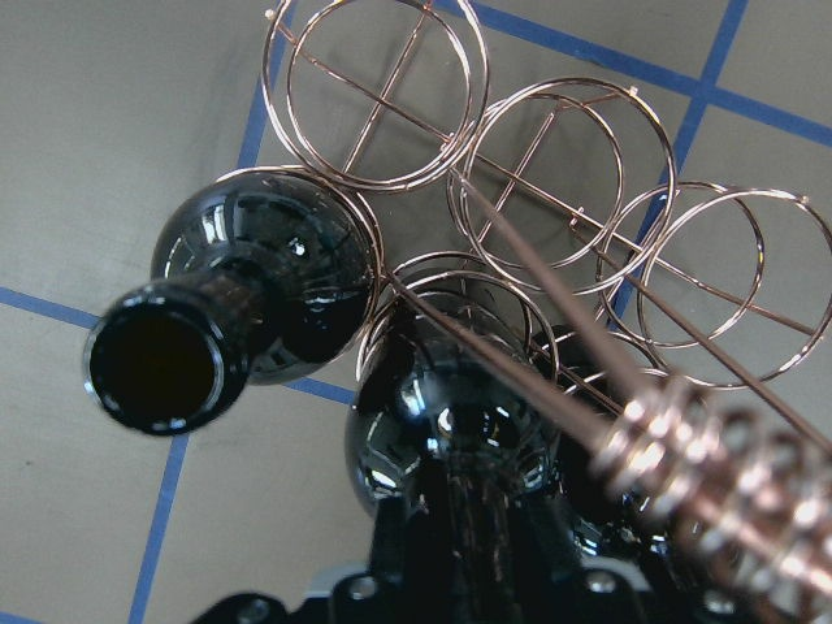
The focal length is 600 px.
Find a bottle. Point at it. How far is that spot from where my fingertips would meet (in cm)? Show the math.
Where the fingertips would meet: pixel (464, 534), depth ≈ 16.0 cm
Bottle: pixel (261, 291), depth ≈ 17.3 cm
Forward = object depth - fingertip depth = 17.3 - 16.0 = 1.3 cm
Right of the fingertips ≈ -5.7 cm
Down from the fingertips ≈ -6.5 cm
Total distance = √(forward² + right² + down²) = √(1.3² + (-5.7)² + (-6.5)²) = 8.7 cm
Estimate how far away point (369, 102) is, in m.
0.34
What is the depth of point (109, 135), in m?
0.34
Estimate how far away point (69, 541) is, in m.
0.41
